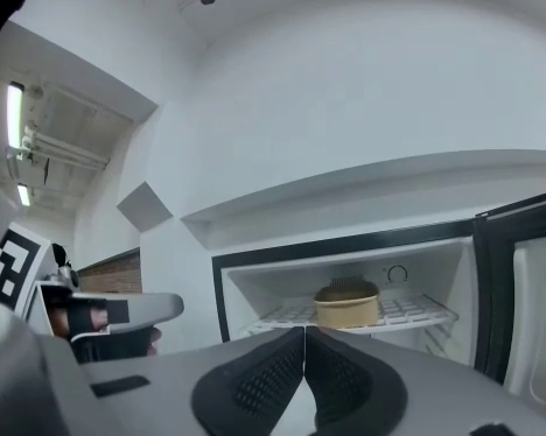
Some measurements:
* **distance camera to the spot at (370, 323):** 0.21m
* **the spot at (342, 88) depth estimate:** 0.57m
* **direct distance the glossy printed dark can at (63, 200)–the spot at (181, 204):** no glossy printed dark can visible
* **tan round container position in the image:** (347, 306)
